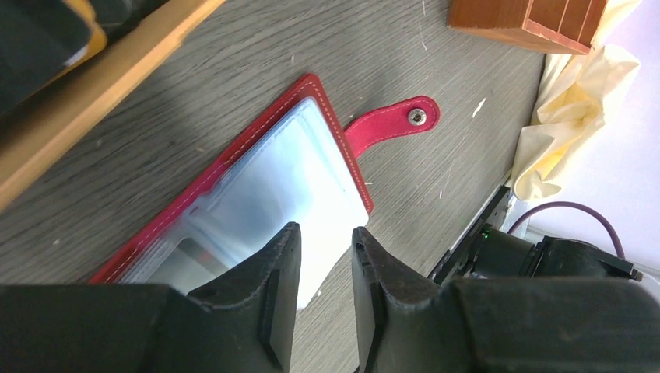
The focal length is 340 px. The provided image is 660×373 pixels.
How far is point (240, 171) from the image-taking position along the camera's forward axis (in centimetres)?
12.6

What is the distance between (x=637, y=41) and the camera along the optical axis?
44.8 cm

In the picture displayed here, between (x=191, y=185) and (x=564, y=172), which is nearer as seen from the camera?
(x=191, y=185)

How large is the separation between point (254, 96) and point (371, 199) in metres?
0.117

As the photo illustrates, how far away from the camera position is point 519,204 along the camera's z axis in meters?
0.539

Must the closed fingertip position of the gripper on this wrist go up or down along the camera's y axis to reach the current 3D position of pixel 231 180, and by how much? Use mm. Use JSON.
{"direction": "up", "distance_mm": 21}

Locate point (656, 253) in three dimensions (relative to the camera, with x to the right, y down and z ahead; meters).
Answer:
(0.576, 0.115, 0.587)

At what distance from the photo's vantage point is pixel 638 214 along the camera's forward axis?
0.580 metres

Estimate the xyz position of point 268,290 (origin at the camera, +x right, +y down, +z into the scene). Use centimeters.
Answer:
(-1.4, 2.4, 7.8)

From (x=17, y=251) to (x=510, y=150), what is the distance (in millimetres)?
487

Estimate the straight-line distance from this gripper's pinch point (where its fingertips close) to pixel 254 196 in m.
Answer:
0.034

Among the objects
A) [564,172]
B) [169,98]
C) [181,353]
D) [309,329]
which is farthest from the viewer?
[564,172]

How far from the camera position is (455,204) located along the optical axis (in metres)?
0.355

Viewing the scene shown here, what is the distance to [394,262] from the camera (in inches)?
3.83

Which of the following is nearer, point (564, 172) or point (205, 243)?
point (205, 243)

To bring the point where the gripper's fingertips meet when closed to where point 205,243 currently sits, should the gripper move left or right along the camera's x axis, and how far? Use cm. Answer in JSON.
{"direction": "left", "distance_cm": 4.6}

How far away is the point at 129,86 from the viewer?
63 millimetres

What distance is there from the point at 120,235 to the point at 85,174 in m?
0.024

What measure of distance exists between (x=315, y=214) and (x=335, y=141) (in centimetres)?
3.9

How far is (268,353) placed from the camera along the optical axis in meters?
0.074

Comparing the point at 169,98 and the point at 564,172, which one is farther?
the point at 564,172

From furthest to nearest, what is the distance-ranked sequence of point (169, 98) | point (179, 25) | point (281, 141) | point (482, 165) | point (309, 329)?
point (482, 165) → point (309, 329) → point (281, 141) → point (169, 98) → point (179, 25)

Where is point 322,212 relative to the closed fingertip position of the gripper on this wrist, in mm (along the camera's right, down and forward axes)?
(-1, -6, 24)

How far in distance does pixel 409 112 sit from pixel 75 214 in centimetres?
15.2

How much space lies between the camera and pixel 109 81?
6.2 centimetres

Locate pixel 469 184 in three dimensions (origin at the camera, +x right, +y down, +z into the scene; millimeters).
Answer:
(153, -5, 365)

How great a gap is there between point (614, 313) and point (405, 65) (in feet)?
0.636
